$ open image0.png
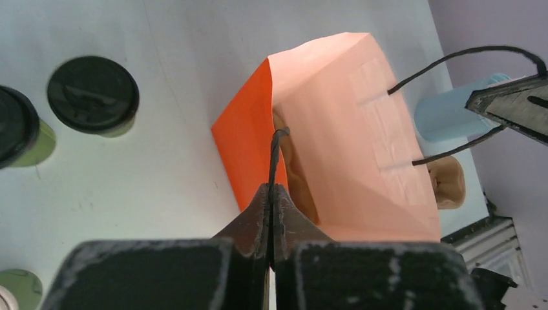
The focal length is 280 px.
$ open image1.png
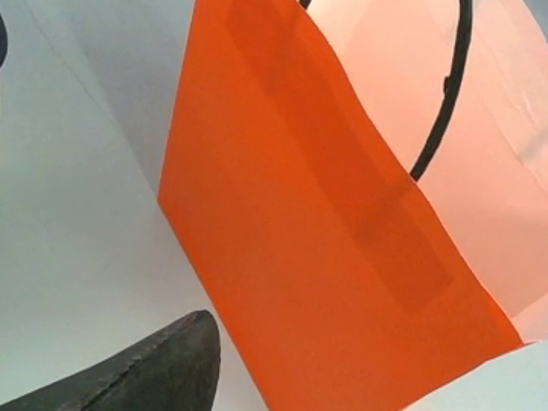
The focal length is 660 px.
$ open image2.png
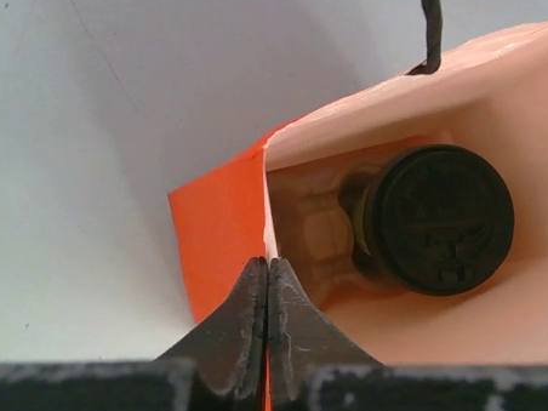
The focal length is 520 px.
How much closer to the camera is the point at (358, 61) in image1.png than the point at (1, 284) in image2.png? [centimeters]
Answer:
11.3 centimetres
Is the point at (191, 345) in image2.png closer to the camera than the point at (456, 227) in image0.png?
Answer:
Yes
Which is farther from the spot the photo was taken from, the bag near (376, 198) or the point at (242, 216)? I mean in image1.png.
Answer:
The point at (242, 216)
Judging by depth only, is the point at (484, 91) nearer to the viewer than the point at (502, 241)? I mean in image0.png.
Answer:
Yes
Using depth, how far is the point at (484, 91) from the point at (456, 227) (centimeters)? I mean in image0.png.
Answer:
About 54.2 centimetres
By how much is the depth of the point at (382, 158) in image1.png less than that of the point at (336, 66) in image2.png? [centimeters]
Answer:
22.5 centimetres
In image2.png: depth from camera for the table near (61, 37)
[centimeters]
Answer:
About 41.6 centimetres
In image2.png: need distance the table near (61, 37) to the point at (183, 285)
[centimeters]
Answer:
About 22.2 centimetres
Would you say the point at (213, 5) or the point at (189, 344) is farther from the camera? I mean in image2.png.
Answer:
The point at (213, 5)
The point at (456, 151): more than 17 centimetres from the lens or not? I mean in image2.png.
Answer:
Yes
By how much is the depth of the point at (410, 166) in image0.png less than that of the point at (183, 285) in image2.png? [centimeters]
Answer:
14.1 centimetres
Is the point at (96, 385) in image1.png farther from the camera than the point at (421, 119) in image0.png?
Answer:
No
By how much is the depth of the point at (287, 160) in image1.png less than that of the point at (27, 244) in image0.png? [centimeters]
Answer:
6.1 centimetres
